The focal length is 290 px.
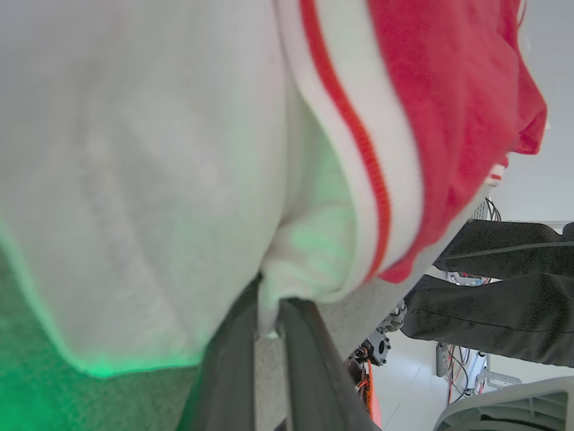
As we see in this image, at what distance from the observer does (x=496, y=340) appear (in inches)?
25.43

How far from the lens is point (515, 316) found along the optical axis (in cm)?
62.9

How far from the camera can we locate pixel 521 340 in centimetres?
62.9

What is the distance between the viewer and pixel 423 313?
0.68m

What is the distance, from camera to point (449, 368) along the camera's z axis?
1.29m

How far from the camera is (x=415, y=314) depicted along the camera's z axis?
27.17 inches

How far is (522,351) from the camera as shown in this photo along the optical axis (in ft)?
2.10

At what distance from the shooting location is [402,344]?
3.384 ft

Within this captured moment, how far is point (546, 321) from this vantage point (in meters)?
0.62

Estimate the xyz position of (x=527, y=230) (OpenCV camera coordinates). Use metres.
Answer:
(0.677, 0.043, 0.861)

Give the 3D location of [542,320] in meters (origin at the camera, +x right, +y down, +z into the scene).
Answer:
(0.518, 0.214, 0.621)
